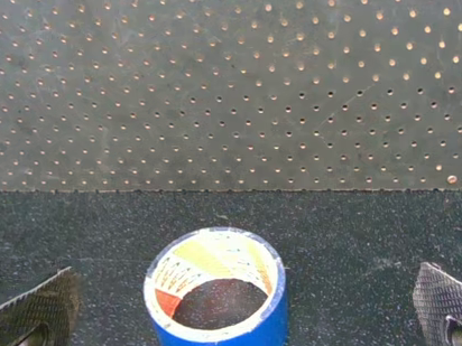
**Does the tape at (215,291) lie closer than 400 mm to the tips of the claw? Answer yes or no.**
yes

